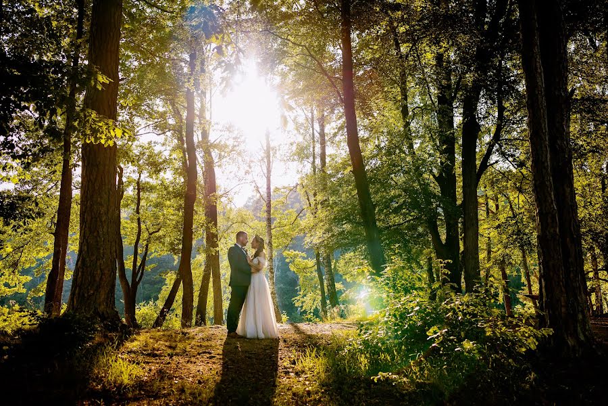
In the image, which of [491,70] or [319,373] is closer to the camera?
[319,373]

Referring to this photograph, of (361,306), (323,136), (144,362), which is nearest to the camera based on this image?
(144,362)

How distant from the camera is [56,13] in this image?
8898 mm

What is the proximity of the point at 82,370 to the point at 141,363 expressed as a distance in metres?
0.78

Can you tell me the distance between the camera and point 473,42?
832 cm

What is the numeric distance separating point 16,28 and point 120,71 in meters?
5.28

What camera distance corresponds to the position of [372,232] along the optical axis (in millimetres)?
9781

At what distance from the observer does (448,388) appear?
380 cm

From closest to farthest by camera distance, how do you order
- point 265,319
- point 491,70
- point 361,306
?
point 265,319, point 491,70, point 361,306

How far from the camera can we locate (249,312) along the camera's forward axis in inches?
263

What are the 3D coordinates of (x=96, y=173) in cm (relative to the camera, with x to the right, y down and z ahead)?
(-367, -52, 566)

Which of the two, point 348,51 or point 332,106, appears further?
point 332,106

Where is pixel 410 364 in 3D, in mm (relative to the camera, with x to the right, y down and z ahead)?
(1497, 2268, 4488)

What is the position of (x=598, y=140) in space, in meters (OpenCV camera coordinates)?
(9.59, -2.04, 10.40)

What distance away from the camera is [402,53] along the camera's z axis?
9.37m

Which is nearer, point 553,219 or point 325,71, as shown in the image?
point 553,219

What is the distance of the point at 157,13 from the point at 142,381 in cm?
1000

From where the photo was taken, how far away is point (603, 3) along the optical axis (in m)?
7.75

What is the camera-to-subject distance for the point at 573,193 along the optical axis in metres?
5.23

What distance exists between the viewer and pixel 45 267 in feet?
55.1

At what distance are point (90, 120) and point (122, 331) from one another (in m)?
3.45

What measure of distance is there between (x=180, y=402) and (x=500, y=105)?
37.0 feet

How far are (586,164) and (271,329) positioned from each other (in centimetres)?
1596
